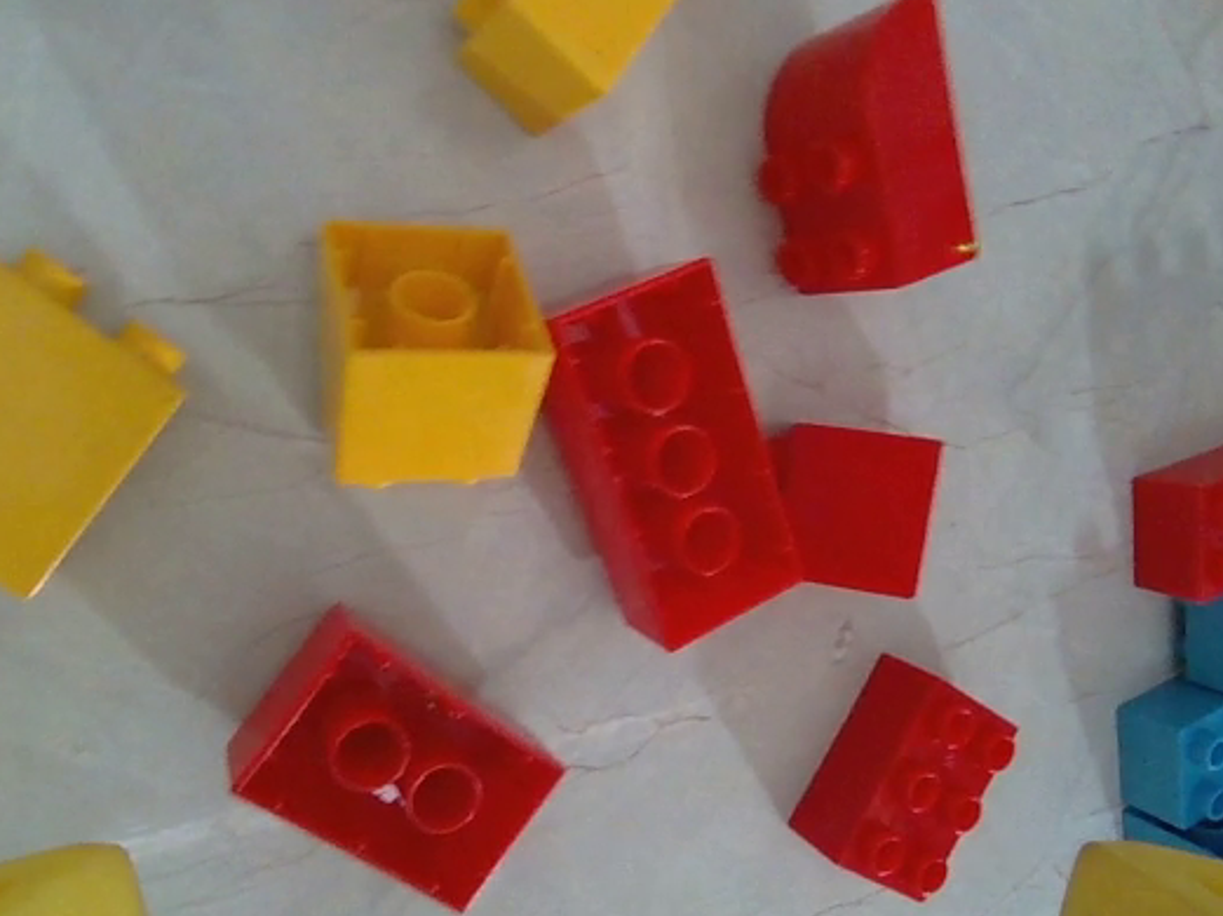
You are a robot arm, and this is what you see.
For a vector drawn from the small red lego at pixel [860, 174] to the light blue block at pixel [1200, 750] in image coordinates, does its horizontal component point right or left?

right

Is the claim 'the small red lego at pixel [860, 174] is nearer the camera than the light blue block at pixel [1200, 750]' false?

no

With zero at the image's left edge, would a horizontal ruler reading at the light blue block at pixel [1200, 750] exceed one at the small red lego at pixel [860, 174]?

yes

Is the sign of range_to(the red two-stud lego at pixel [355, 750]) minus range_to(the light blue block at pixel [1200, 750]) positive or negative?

negative

